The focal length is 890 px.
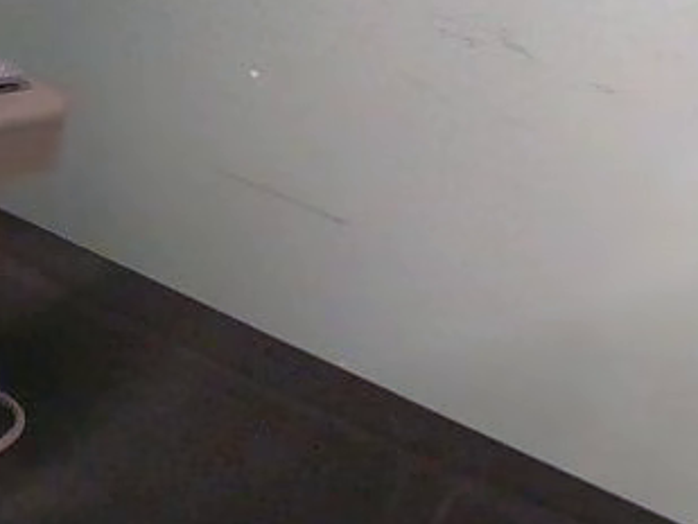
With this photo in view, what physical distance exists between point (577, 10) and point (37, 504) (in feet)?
1.688

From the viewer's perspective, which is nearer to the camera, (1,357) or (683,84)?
(1,357)

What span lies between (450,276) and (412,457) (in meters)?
0.382

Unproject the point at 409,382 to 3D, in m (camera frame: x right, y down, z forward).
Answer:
(0.056, 0.111, 0.809)

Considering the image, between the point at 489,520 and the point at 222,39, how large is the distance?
52.5 cm

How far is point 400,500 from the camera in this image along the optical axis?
36.1 centimetres

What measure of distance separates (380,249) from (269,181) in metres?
0.115

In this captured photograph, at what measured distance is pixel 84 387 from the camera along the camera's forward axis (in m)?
0.372

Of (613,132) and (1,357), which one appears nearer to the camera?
(1,357)

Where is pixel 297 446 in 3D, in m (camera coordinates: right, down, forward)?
(-0.022, 0.078, 0.375)

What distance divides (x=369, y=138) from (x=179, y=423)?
0.424m

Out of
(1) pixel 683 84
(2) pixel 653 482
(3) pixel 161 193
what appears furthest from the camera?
(3) pixel 161 193

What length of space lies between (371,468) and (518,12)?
0.419 metres

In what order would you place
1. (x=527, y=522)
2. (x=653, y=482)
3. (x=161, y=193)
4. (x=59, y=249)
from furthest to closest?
(x=161, y=193) > (x=653, y=482) > (x=59, y=249) > (x=527, y=522)

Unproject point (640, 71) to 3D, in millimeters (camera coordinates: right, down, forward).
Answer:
(213, -139, 648)

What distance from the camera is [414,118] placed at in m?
0.727

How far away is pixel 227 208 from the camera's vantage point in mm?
821

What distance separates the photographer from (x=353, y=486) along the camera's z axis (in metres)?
0.361

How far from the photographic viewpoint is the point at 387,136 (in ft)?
2.430

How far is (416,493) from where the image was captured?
1.207 feet

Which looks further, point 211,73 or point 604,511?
point 211,73

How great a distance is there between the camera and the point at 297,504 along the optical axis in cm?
34.2

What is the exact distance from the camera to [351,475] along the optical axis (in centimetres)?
36.7
